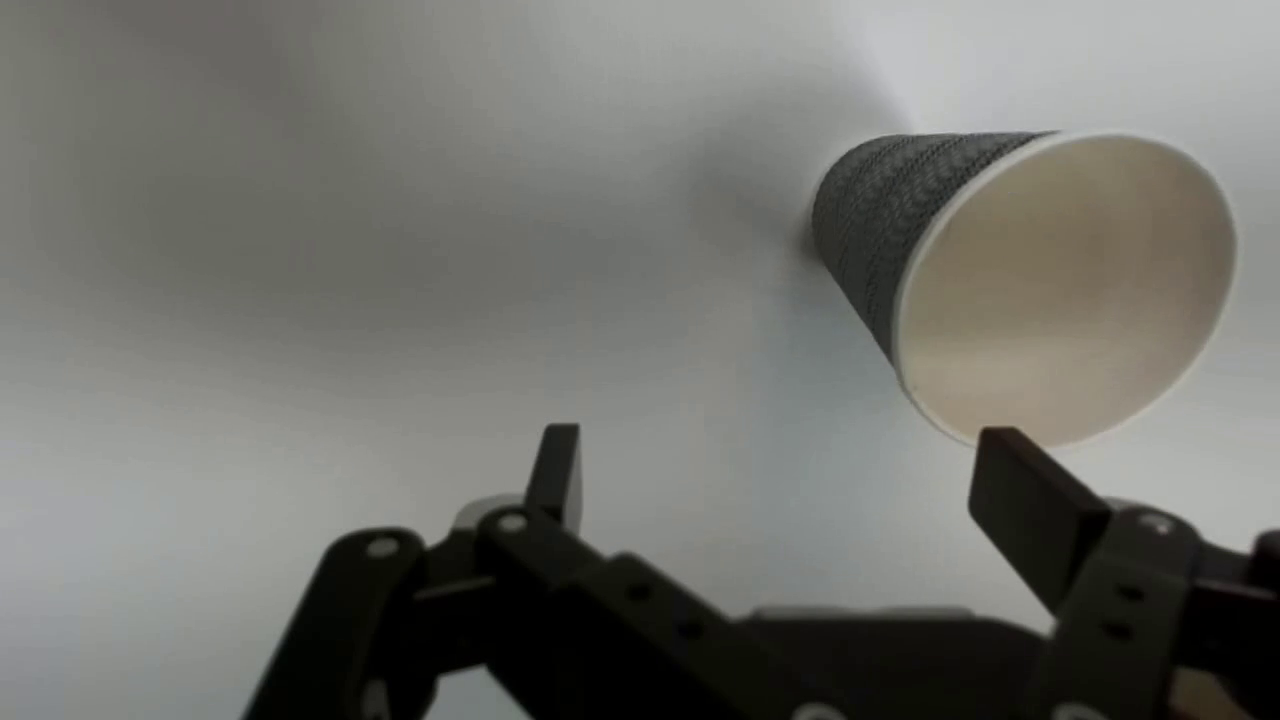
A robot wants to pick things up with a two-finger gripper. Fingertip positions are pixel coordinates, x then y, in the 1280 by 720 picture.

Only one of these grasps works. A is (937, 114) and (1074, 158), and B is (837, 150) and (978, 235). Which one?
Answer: B

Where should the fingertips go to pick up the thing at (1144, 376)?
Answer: [[1030, 423], [1141, 124]]

